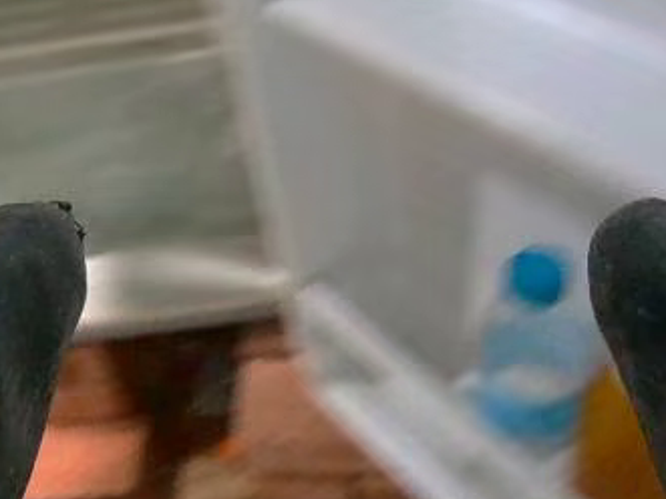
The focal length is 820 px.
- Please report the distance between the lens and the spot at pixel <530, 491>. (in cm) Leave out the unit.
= 47.0
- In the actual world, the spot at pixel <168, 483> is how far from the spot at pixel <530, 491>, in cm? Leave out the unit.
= 52.7
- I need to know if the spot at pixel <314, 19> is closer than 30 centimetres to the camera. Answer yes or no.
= no
